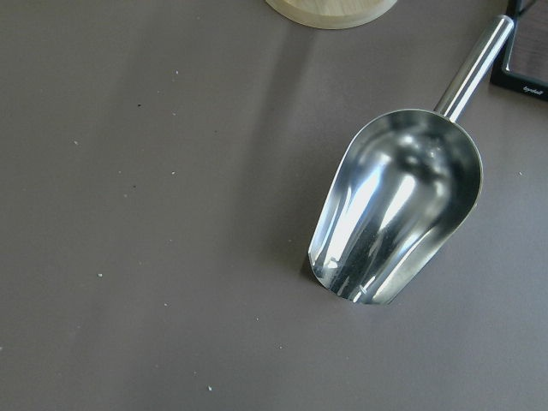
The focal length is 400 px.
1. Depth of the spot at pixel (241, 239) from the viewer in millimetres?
312 millimeters
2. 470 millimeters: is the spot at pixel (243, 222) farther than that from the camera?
no
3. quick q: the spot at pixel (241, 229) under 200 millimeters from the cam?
no
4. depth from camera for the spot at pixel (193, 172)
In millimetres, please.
324 millimeters
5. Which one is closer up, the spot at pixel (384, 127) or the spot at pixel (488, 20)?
the spot at pixel (384, 127)
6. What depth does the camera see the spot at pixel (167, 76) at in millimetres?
345 millimeters
